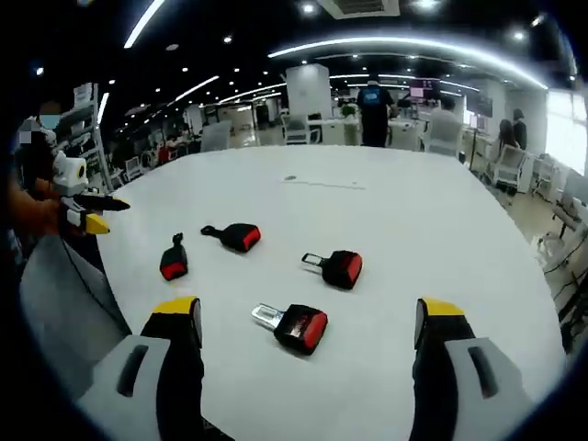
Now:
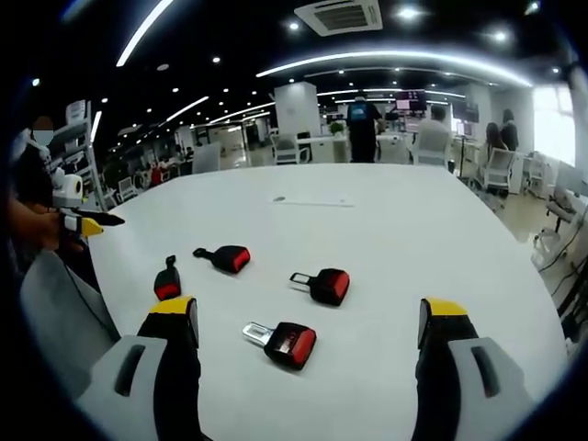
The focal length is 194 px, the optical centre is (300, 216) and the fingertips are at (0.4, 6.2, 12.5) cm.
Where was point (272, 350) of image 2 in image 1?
[282, 334]
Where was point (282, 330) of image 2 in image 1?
[293, 313]
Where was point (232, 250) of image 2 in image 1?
[242, 228]
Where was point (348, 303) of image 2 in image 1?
[361, 287]
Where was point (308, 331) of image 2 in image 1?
[320, 314]
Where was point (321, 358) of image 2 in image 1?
[331, 343]
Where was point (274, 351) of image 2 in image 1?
[284, 335]
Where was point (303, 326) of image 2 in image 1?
[315, 309]
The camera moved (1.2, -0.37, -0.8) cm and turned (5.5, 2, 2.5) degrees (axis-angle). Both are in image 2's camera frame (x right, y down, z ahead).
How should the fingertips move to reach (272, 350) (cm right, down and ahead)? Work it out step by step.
Same point in image 1: (282, 334)
Lens distortion: too large to triangulate
Depth by eye ≈ 16.9 cm
Right of the camera ≈ -3.0 cm
Down from the camera ≈ 14.3 cm
Offset = (right, down, depth) - fingertips = (-3.0, 14.3, 16.9) - (0.4, 6.2, 12.5) = (-3.4, 8.1, 4.4) cm
Is that point where the fingertips would close? no
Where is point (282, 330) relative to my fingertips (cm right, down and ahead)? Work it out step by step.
Same point in image 1: (293, 313)
Lens distortion: too large to triangulate
Depth by eye ≈ 19.1 cm
Right of the camera ≈ -2.0 cm
Down from the camera ≈ 12.8 cm
Offset = (right, down, depth) - fingertips = (-2.0, 12.8, 19.1) - (0.4, 6.2, 12.5) = (-2.4, 6.6, 6.6) cm
Is that point where the fingertips would close? no
